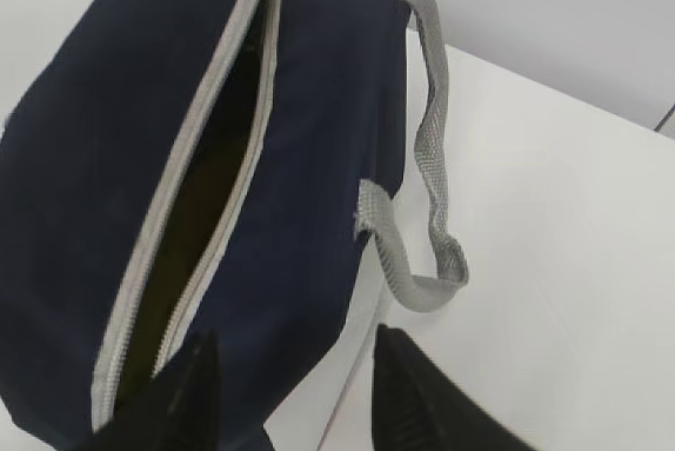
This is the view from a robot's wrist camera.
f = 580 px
Query: Fingertips: closer than 200 mm to the bag located at <264, 131>? Reply YES or NO.
Result: YES
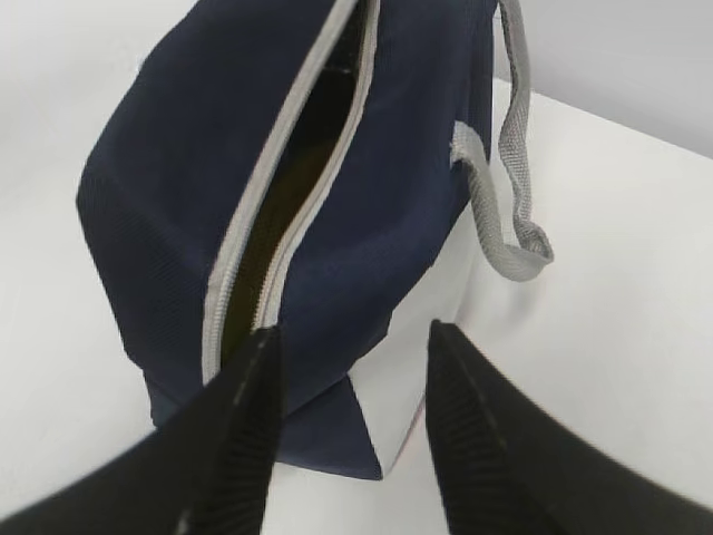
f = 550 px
Query: Fingertips: closer than 230 mm to the grey strap? Reply YES or NO.
Result: YES
